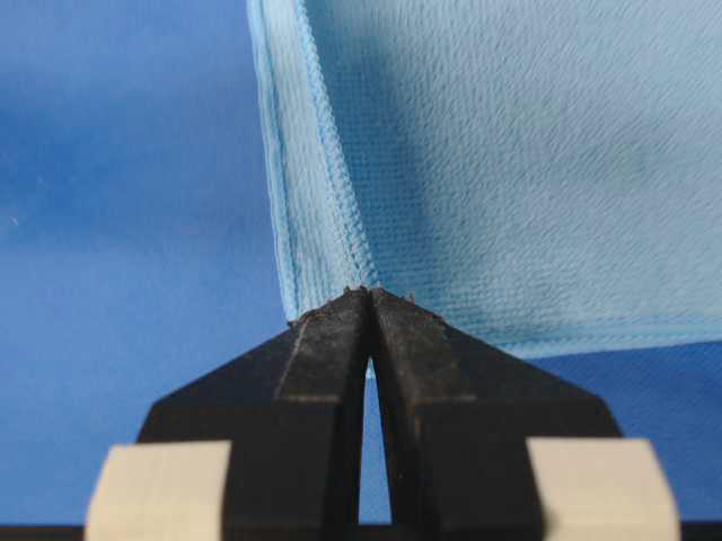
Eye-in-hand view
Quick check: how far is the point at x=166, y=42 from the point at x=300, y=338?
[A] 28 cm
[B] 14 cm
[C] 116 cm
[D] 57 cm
[B] 14 cm
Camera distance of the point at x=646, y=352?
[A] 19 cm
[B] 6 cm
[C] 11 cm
[A] 19 cm
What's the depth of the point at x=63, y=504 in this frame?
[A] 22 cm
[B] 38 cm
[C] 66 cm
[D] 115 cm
[A] 22 cm
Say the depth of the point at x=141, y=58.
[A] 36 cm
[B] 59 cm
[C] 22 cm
[C] 22 cm
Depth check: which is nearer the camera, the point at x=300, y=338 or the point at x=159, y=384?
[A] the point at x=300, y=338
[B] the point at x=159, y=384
[A] the point at x=300, y=338
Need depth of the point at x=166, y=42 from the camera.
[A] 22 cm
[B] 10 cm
[A] 22 cm
